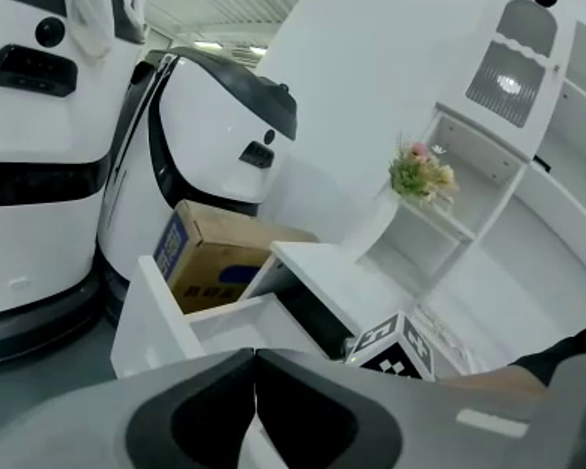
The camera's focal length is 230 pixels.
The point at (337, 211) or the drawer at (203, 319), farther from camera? the point at (337, 211)
